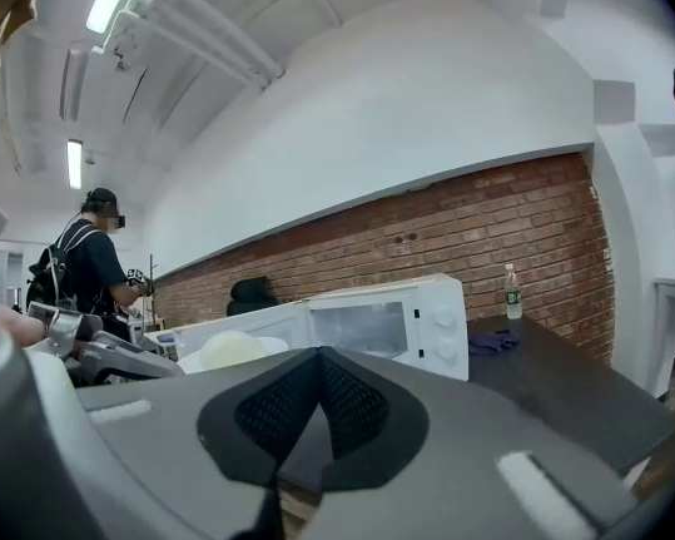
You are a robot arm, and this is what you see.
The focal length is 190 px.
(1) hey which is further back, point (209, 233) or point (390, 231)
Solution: point (209, 233)
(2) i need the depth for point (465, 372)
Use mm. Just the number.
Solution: 376
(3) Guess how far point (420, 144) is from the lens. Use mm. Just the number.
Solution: 752
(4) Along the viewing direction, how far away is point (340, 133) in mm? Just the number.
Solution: 918
